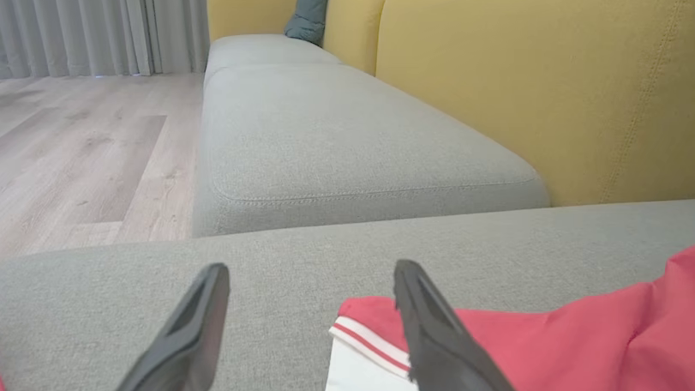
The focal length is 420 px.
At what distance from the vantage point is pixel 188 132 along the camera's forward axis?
78.24 inches

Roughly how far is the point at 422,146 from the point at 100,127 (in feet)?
6.15

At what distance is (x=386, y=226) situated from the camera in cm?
43.1

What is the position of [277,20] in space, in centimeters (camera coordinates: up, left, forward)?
(104.8, 42.7, 259.2)

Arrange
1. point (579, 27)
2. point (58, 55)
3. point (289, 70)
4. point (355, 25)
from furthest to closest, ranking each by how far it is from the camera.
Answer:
point (58, 55) → point (355, 25) → point (289, 70) → point (579, 27)

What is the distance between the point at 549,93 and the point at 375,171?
0.35 metres

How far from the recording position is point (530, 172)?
720mm

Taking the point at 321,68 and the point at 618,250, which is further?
the point at 321,68

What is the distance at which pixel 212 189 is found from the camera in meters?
0.61

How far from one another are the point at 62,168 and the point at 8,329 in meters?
1.51

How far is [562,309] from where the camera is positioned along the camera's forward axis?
0.26 metres

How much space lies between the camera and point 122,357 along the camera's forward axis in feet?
0.81

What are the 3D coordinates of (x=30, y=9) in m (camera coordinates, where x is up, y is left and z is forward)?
(1.398, 2.361, 3.000)

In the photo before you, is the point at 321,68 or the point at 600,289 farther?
the point at 321,68

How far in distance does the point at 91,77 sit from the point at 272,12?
1.65m

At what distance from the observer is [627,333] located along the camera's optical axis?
235 mm

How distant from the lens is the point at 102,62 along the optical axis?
3242 millimetres

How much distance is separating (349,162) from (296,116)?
239 mm

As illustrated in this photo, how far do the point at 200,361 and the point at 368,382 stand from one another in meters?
0.18

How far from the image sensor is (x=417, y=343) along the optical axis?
82mm

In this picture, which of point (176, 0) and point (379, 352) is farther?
point (176, 0)

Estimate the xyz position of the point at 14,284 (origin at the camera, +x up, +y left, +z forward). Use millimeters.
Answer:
(-75, 285, 324)

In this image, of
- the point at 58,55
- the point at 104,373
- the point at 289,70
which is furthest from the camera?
the point at 58,55
